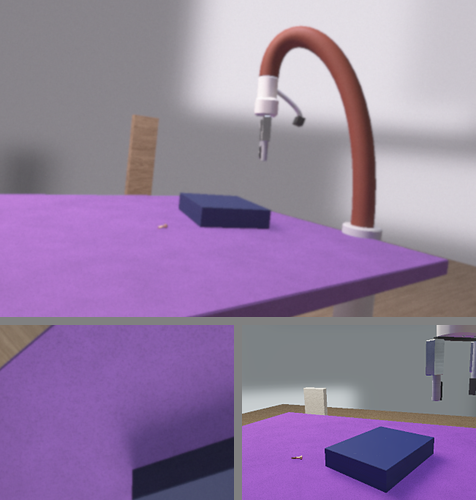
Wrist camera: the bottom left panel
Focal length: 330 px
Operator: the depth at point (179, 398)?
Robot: about 26cm
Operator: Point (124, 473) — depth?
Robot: about 28cm
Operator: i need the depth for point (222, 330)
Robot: about 24cm
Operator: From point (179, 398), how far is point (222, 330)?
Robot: about 6cm
